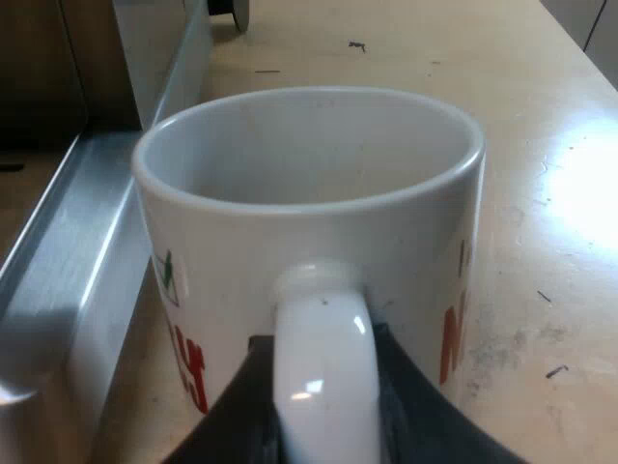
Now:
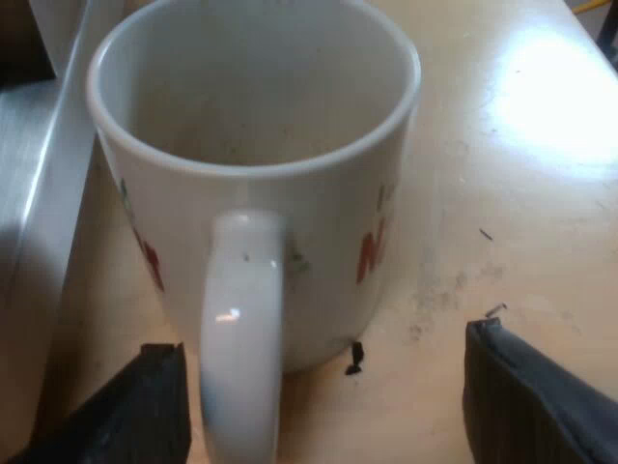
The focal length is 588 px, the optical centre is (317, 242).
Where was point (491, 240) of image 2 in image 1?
[550, 302]
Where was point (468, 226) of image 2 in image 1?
[526, 288]
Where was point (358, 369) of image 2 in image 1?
hidden
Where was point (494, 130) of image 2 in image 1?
[549, 200]
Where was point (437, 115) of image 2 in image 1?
[492, 184]
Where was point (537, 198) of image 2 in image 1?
[596, 264]
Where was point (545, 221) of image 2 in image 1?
[605, 287]
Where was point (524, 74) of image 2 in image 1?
[578, 151]
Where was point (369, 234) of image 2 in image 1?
moved
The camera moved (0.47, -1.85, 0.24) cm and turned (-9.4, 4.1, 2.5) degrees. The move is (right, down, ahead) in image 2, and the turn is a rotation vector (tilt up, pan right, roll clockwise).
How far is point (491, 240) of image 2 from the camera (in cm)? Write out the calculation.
Match in image 1: (550, 302)
Lens distortion: small
Without the rotation = (550, 302) rotated by (9.4, -4.1, -2.5) degrees = (502, 196)
Shift in y = 196 - 240 = -44 px
Pixels from centre = 196 - 242 = -46 px
Depth = (focal length * move down - pixels from centre * move ahead) / shift = (588 * (-1.85) - (-46) * 0.24) / (-44) = (-1087.8 - (-11.04)) / (-44) = -1076.76 / (-44) = 24.5 cm
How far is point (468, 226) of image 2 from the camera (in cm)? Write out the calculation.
Match in image 1: (526, 288)
Lens distortion: small
Without the rotation = (526, 288) rotated by (9.4, -4.1, -2.5) degrees = (480, 183)
Shift in y = 183 - 226 = -43 px
Pixels from centre = 183 - 242 = -59 px
Depth = (focal length * move down - pixels from centre * move ahead) / shift = (588 * (-1.85) - (-59) * 0.24) / (-43) = (-1087.8 - (-14.16)) / (-43) = -1073.64 / (-43) = 25.0 cm
